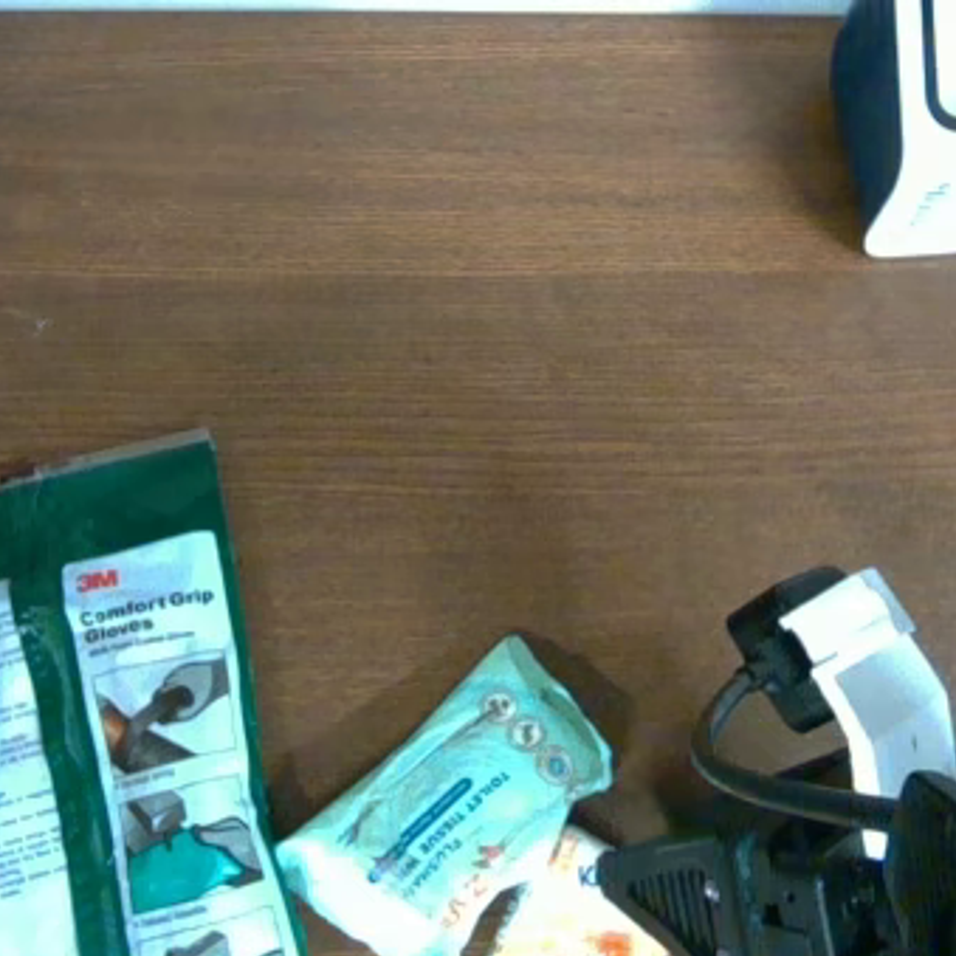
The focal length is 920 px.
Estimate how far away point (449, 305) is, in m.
0.413
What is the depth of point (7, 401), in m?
0.388
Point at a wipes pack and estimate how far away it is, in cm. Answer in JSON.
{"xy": [432, 836], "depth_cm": 31.8}
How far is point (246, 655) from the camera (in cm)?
35.2
